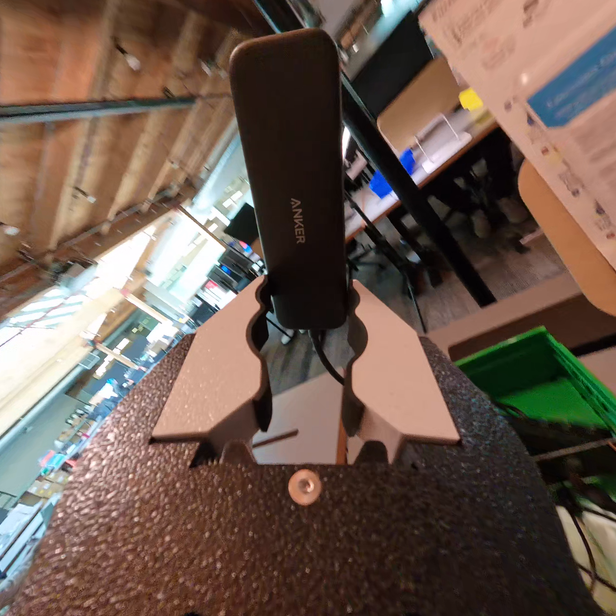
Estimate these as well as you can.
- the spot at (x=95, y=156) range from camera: 392.5 cm
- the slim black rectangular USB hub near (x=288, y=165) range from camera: 10.3 cm
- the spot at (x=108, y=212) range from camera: 494.6 cm
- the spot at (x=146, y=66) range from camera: 340.0 cm
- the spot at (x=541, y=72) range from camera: 28.7 cm
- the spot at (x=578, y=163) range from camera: 29.0 cm
